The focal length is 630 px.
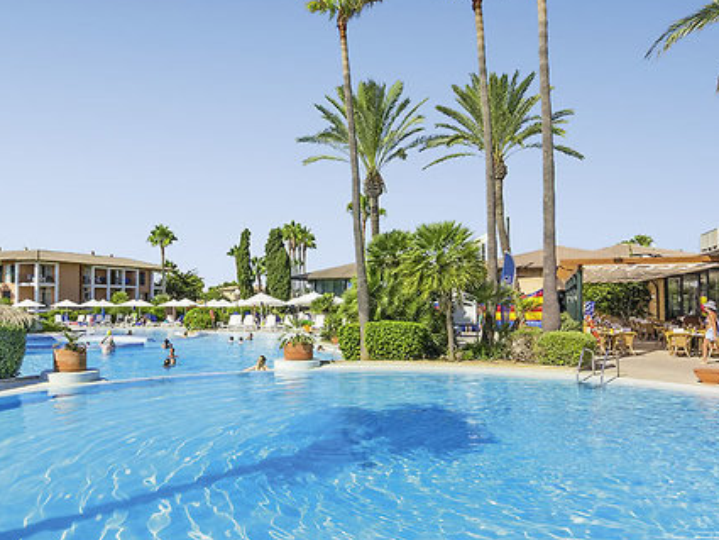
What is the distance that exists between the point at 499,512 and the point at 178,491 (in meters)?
4.05

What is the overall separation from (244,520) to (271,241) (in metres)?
60.2

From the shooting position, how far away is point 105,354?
1170 inches

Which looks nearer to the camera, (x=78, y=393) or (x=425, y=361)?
(x=78, y=393)

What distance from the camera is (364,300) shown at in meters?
22.5

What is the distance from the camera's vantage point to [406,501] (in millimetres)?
7861

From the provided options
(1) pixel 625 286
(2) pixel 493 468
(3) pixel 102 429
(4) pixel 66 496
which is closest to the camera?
(4) pixel 66 496

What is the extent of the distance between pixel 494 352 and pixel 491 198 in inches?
221

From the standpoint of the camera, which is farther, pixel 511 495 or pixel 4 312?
pixel 4 312

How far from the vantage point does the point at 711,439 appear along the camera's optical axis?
11278 mm

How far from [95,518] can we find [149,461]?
2.52m

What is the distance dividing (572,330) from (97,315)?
4158cm

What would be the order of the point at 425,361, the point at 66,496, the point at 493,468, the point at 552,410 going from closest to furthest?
1. the point at 66,496
2. the point at 493,468
3. the point at 552,410
4. the point at 425,361

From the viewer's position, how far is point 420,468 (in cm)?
942

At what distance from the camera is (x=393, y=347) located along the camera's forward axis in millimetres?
22165

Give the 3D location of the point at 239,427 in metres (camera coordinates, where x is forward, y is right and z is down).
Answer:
(12.13, -2.39, 3.11)

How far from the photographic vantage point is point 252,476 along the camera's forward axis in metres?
8.84

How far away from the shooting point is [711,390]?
604 inches

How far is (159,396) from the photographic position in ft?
50.7

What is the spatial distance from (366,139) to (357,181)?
757 cm

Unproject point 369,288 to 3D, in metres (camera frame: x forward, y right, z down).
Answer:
(24.35, 0.29, 0.76)

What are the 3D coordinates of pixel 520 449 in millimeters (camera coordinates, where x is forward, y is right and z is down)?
(10568, 2583, 2958)
